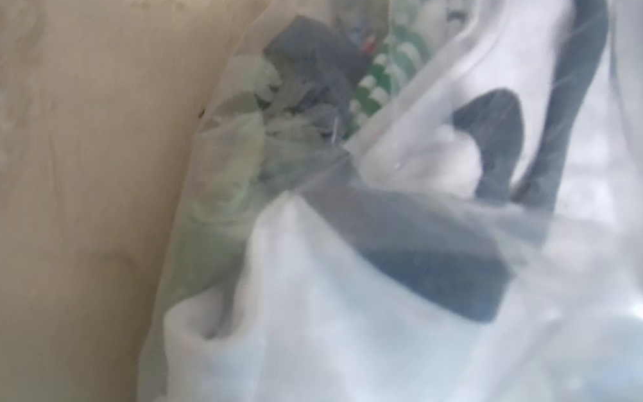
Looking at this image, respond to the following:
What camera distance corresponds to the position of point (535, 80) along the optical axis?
5.00 inches

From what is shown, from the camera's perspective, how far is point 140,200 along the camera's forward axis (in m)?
0.117

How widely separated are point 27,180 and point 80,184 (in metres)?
0.013

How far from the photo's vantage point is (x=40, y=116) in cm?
10.3

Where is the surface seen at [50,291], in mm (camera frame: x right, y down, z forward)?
(-67, 21, 95)

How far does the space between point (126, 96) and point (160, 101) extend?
11 millimetres

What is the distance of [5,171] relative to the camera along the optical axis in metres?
0.094

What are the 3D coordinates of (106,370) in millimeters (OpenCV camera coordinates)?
(-56, 41, 100)

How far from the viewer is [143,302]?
0.111m

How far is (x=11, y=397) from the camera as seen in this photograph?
0.270 feet

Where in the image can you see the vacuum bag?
[636,295]

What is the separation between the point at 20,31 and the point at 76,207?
4.5 centimetres

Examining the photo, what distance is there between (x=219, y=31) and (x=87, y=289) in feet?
0.304

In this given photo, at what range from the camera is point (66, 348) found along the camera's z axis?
94mm

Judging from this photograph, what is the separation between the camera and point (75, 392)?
9.3 cm
